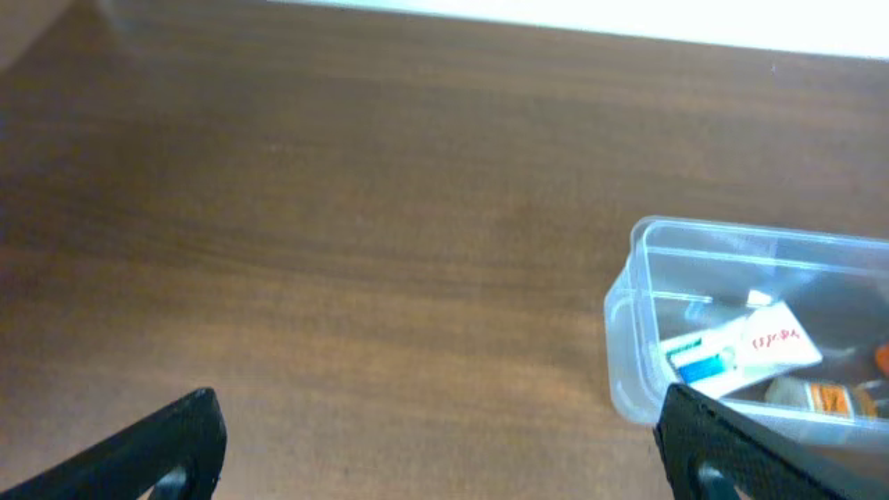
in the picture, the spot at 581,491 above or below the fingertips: below
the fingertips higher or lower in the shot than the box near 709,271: lower
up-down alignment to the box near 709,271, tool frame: 10.2 cm down
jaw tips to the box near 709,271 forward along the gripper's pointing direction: 24.7 cm
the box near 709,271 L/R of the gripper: right
